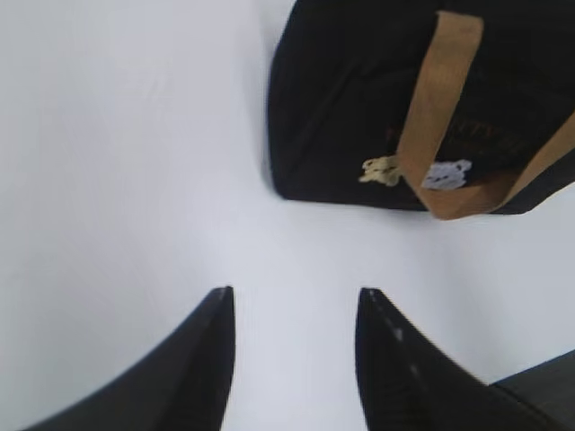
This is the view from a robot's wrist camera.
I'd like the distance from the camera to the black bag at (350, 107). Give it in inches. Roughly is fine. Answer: Approx. 10 inches
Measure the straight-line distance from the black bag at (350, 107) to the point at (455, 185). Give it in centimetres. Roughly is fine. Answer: Approx. 12 centimetres
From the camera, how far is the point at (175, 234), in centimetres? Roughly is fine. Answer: Approx. 33 centimetres
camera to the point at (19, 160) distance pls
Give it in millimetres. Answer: Approx. 330 millimetres
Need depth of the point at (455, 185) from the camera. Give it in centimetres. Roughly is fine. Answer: Approx. 33 centimetres
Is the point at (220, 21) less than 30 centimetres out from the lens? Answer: No
